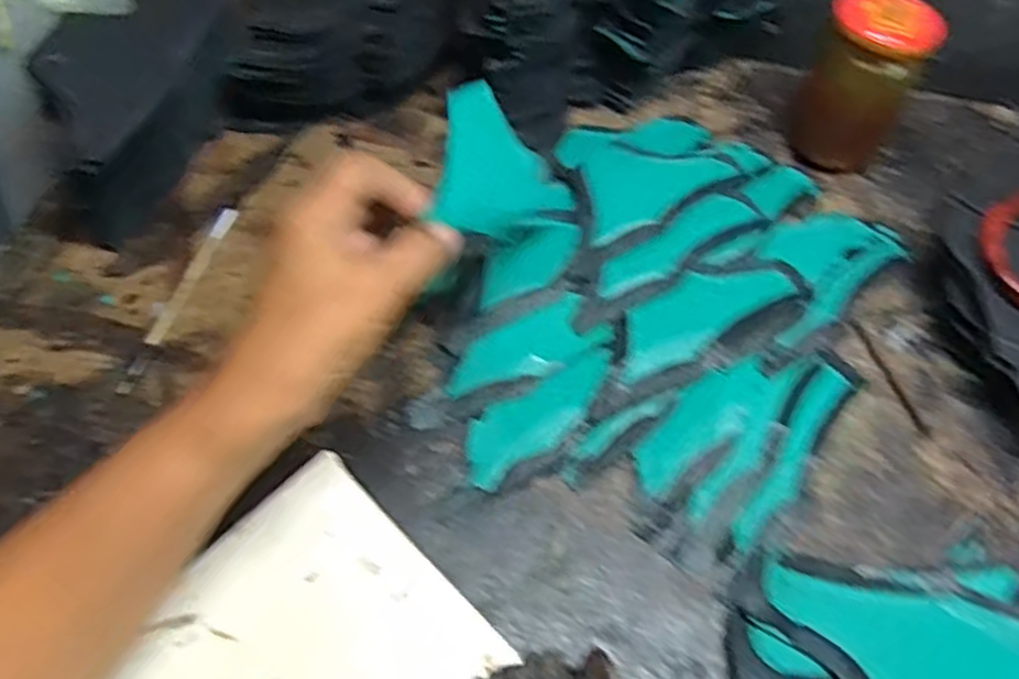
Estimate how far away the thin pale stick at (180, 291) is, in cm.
45.9
